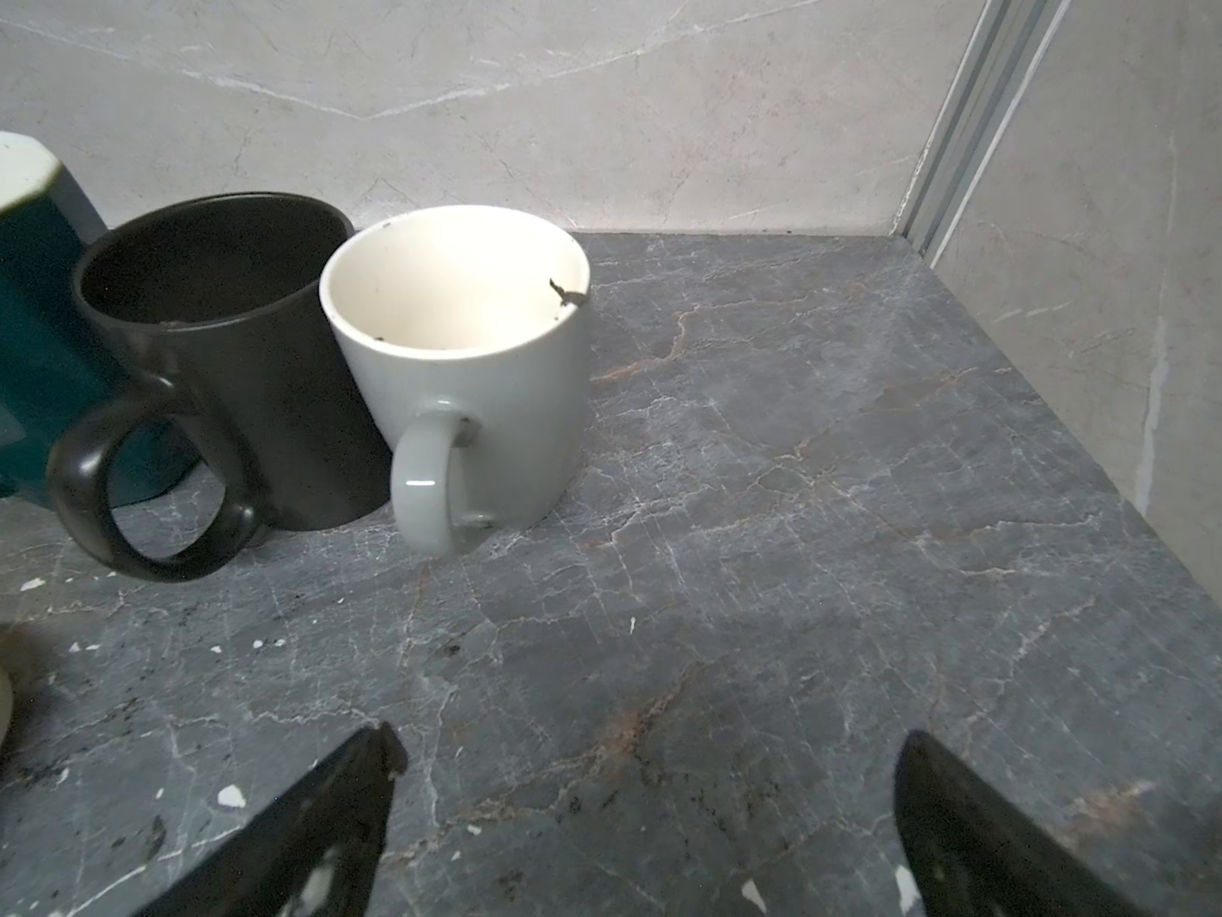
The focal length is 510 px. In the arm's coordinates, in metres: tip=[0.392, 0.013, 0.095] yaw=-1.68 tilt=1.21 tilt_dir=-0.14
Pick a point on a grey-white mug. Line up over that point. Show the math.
Grey-white mug: at (483, 380)
Spot straight below the gripper: (618, 839)
Offset right in the image ≈ -0.044 m
Offset up in the image ≈ 0.087 m
Image right, in the arm's axes = (cos(yaw), sin(yaw)) = (cos(-1.68), sin(-1.68)) = (-0.109, -0.994)
Image up, in the arm's axes = (-sin(yaw), cos(yaw)) = (0.994, -0.109)
Move = offset right × image right + offset up × image up = -0.044 × (-0.109, -0.994) + 0.087 × (0.994, -0.109) = (0.091, 0.034) m
Goal = tip + move = (0.392, 0.013) + (0.091, 0.034) = (0.483, 0.047) m
Length of the move = √(0.091² + 0.034²) = 0.097 m
Lined up before the move (within 0.02 m)? 0.097 ≥ 0.02, so no
